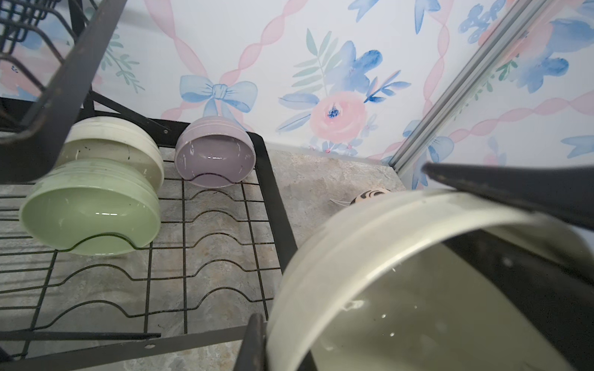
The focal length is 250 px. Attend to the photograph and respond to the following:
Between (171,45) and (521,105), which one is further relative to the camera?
(521,105)

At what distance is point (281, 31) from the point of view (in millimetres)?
424

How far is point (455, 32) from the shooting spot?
51.6 cm

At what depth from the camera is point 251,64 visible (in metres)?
0.45

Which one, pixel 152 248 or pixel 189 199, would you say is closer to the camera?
pixel 152 248

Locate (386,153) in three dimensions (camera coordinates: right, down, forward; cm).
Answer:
(23.9, -8.2, 70.9)

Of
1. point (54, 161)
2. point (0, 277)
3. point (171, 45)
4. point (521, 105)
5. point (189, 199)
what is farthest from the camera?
point (521, 105)

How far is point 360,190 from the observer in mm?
562

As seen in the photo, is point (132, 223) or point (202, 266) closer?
point (132, 223)

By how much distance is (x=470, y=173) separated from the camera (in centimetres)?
7.9

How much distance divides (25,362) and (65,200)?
13.4 centimetres

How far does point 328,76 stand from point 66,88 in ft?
1.54

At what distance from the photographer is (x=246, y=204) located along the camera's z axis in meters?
0.41

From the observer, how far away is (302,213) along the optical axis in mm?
452

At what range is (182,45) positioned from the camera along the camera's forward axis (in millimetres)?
392

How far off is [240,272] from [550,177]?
32.2 centimetres

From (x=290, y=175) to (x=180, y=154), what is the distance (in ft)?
0.74

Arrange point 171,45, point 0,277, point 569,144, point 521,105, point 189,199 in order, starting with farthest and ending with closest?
1. point 521,105
2. point 569,144
3. point 171,45
4. point 189,199
5. point 0,277

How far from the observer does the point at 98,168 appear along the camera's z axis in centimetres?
21.7

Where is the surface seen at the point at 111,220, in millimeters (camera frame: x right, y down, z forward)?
(-214, 38, 274)

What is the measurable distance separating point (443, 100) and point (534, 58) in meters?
0.16

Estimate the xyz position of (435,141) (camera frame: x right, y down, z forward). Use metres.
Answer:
(0.338, -0.102, 0.656)

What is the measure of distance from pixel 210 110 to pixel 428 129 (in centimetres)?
52.0
